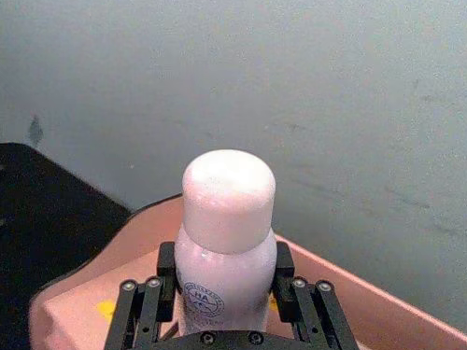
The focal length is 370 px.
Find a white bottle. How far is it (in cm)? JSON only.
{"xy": [224, 251], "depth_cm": 12.8}
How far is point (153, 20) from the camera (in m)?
0.51
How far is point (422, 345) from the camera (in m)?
0.26
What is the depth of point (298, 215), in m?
0.42
